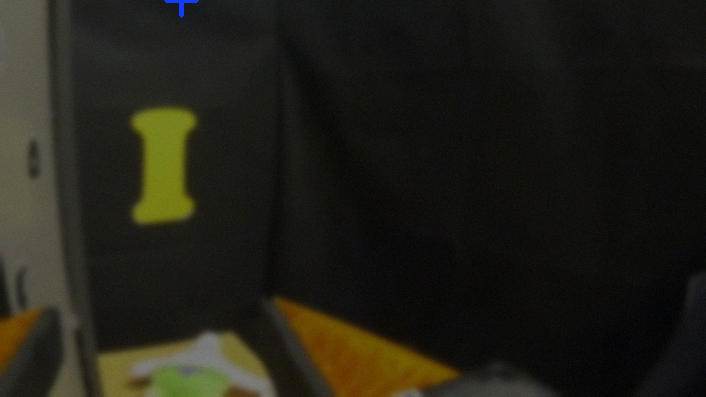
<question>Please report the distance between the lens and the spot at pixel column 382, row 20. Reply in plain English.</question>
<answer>The distance from the camera to the spot at pixel column 382, row 20 comes out to 83.8 centimeters.</answer>
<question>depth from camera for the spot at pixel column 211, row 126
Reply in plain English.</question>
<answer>By my estimate, the spot at pixel column 211, row 126 is 97.1 centimeters from the camera.</answer>
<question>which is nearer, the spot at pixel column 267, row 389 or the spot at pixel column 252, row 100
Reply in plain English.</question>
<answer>Comparing the spot at pixel column 267, row 389 and the spot at pixel column 252, row 100, the smaller distance from the camera belongs to the spot at pixel column 267, row 389.</answer>
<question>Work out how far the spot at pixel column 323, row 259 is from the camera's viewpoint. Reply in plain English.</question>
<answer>Looking through the camera, the spot at pixel column 323, row 259 is about 110.1 centimeters away.</answer>
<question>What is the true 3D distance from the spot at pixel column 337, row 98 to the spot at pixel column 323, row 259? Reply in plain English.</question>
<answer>The distance separating the spot at pixel column 337, row 98 and the spot at pixel column 323, row 259 is roughly 44.3 centimeters.</answer>
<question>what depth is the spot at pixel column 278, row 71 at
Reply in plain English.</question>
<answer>From the lens, the spot at pixel column 278, row 71 is about 107.9 centimeters away.</answer>
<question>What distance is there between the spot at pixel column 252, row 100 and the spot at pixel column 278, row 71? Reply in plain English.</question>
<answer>In the real scene, the spot at pixel column 252, row 100 and the spot at pixel column 278, row 71 are separated by 11.9 centimeters, point to point.</answer>
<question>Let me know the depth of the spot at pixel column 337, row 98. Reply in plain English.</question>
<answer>From the lens, the spot at pixel column 337, row 98 is about 97.5 centimeters away.</answer>
